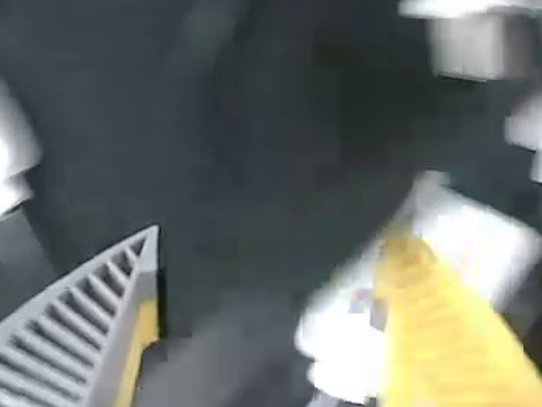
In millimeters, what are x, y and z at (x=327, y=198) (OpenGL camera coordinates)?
(14, 1, -180)

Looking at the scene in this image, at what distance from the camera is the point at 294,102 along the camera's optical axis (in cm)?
17.7

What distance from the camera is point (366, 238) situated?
181 mm

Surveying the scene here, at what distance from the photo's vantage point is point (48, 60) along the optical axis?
185mm

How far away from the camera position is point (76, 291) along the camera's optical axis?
10.5 centimetres

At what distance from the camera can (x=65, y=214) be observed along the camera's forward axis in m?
0.191

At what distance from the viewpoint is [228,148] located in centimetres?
18.2

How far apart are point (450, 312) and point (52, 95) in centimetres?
12.3

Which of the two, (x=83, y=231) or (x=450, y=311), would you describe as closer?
(x=450, y=311)

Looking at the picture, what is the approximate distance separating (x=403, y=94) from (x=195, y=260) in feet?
0.226

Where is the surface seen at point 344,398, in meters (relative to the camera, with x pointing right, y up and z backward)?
(0.018, -0.050, -0.189)

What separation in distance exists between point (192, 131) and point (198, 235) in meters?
0.028

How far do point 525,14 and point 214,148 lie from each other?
0.081 meters

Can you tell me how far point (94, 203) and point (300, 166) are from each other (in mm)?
58

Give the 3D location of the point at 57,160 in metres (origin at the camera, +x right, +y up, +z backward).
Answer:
(-0.059, 0.012, -0.189)

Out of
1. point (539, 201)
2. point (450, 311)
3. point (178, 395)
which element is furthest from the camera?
point (178, 395)

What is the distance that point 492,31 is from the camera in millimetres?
168

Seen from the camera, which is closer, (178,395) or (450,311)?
(450,311)

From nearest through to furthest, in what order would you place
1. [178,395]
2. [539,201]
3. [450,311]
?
[450,311], [539,201], [178,395]

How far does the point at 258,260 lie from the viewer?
0.610 feet

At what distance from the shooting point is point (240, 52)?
17.7 centimetres

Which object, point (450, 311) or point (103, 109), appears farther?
point (103, 109)
